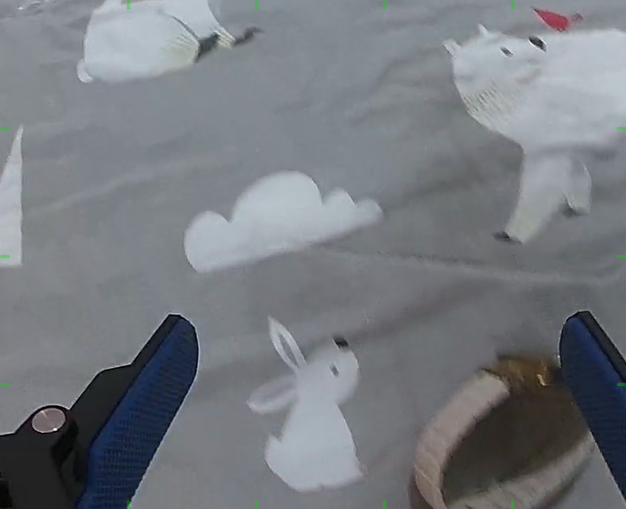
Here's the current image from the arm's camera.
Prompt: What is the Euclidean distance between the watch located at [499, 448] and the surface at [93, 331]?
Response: 17 cm

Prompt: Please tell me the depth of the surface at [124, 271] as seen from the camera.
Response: 20 cm

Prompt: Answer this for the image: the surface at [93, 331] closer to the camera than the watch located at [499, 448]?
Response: no

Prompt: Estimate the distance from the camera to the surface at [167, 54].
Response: 24 cm

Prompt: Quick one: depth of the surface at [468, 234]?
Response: 19 cm

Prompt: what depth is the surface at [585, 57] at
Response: 22 cm

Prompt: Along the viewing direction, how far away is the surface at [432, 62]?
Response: 23 cm

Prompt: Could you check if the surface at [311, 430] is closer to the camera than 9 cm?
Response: no

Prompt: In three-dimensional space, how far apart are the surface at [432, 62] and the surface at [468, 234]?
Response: 9 cm

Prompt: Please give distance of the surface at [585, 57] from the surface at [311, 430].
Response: 23 cm

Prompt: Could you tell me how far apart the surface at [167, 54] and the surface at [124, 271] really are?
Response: 12 cm

